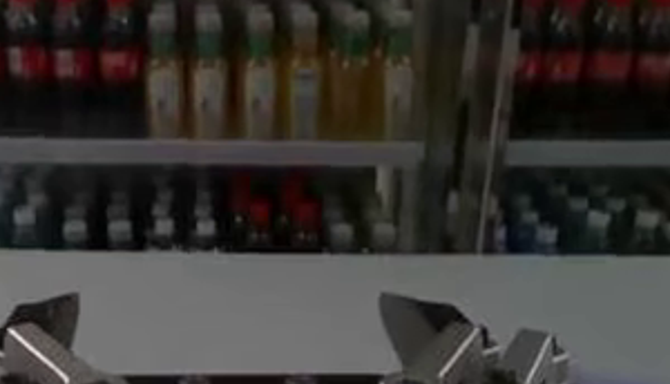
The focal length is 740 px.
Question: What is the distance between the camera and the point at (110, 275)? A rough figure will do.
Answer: 57 cm.

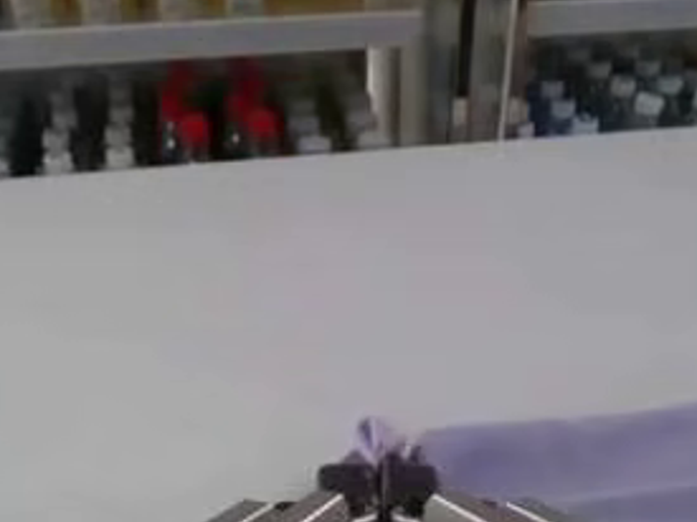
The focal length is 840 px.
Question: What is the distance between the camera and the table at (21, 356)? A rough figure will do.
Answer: 27 cm.

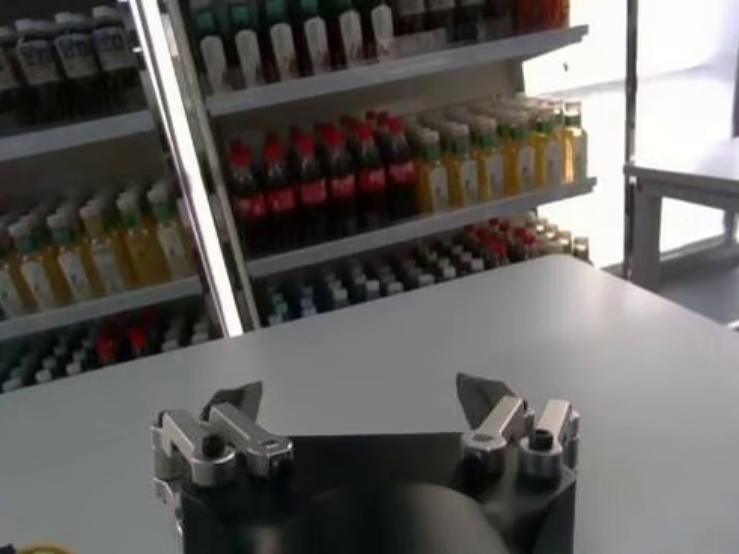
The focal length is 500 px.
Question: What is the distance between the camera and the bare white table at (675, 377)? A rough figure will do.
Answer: 42 cm.

